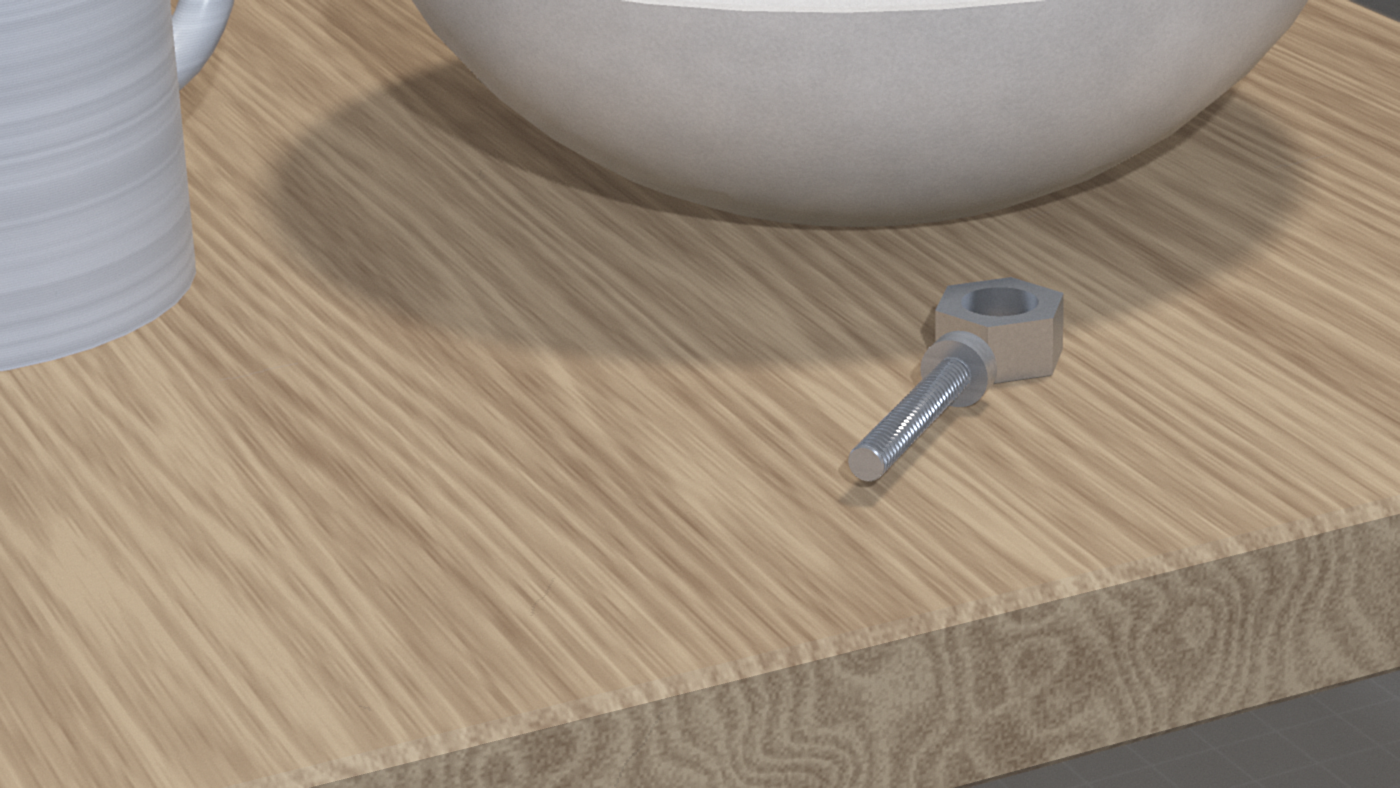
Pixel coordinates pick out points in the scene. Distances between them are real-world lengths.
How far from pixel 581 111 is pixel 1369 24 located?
0.687 feet

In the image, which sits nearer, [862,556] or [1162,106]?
[862,556]

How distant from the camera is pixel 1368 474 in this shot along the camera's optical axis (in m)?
0.52

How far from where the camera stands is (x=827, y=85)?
1.850 ft

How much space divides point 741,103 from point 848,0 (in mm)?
145

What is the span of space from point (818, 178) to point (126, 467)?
131mm

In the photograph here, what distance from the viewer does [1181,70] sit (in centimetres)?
58.4

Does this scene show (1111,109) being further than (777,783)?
Yes

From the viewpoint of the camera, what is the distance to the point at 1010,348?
55.2 centimetres

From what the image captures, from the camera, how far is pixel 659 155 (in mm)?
594

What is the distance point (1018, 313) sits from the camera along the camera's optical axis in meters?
0.57

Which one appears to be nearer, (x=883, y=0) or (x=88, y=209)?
(x=88, y=209)

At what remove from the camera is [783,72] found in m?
0.56

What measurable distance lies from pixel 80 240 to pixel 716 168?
109 mm

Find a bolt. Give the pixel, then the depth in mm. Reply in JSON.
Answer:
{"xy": [939, 388], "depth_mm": 534}

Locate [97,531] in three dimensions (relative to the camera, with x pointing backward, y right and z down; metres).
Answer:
(-0.514, -0.090, 0.021)

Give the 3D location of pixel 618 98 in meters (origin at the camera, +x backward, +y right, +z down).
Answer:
(-0.581, -0.014, -0.050)

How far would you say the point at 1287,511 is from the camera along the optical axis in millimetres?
507
